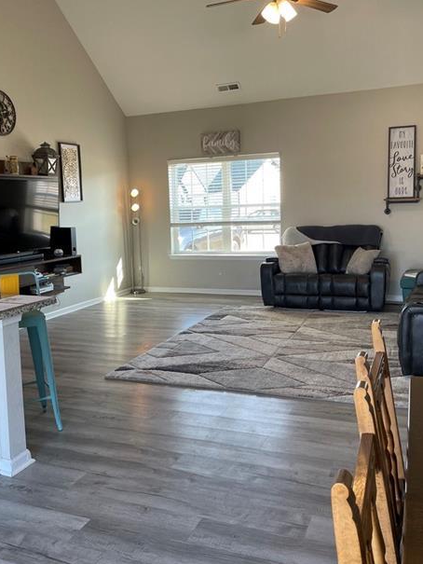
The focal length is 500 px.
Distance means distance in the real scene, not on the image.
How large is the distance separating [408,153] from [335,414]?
15.0 feet

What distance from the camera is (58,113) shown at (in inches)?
252

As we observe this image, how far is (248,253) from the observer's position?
25.8 ft

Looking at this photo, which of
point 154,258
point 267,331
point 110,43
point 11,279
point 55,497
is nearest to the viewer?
point 55,497

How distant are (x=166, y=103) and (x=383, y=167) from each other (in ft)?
11.1

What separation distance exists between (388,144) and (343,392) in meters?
4.32

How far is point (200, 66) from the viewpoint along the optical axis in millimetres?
6827

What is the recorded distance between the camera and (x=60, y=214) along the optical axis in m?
6.50

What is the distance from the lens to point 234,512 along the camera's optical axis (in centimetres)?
238

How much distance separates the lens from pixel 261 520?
2314mm

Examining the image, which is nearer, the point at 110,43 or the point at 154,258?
the point at 110,43

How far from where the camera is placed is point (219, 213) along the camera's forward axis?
7.95m

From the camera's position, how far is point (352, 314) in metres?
6.27

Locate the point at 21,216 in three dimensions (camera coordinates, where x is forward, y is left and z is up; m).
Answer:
(5.57, 2.13, 0.73)

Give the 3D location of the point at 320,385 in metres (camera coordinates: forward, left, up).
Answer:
(3.90, -0.83, -0.78)

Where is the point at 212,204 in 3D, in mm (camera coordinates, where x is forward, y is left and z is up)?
(7969, -20, 1235)

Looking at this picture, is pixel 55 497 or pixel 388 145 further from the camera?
pixel 388 145

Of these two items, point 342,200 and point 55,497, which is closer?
point 55,497

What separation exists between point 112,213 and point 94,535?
605cm

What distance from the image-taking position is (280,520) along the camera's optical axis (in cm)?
231

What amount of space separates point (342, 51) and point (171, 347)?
433 centimetres

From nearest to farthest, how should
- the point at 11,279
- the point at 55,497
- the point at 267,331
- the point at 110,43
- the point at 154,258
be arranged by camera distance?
the point at 55,497
the point at 11,279
the point at 267,331
the point at 110,43
the point at 154,258

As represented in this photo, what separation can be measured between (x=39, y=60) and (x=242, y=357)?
14.4 feet
